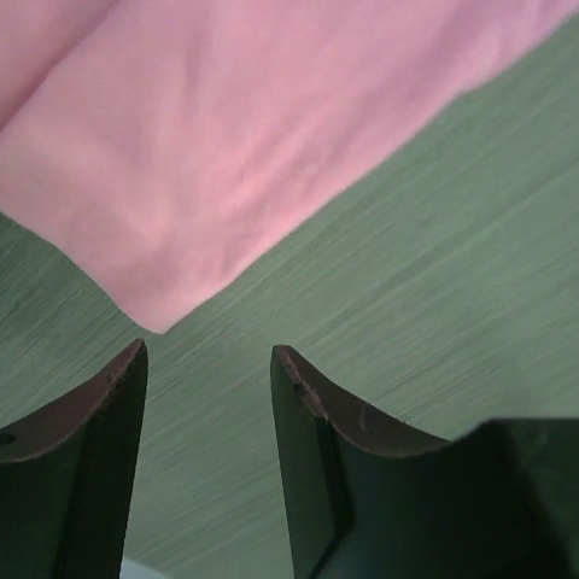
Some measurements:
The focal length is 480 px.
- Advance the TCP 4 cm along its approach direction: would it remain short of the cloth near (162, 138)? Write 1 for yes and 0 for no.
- 1
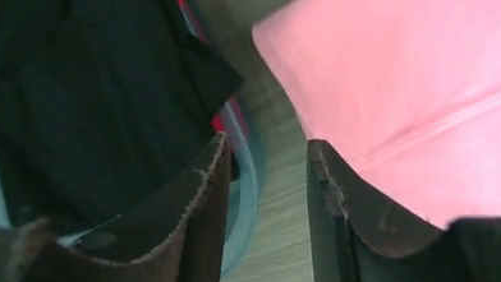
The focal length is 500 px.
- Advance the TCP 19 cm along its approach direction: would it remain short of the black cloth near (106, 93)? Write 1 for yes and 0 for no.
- 0
